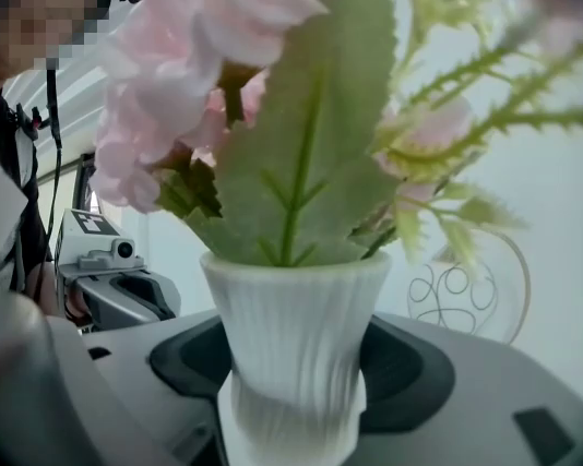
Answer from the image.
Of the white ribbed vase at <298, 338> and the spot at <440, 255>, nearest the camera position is the white ribbed vase at <298, 338>.
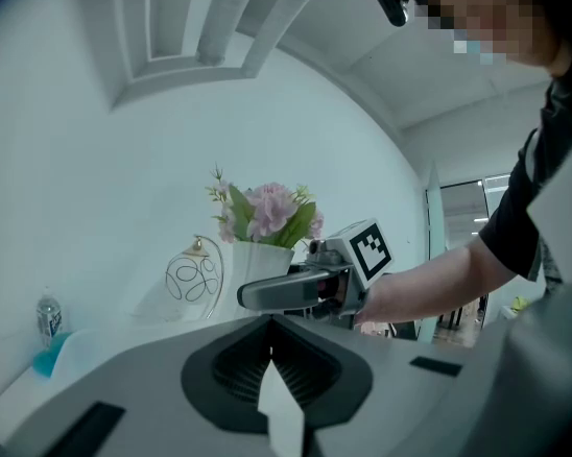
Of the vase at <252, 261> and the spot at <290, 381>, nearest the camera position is the spot at <290, 381>.
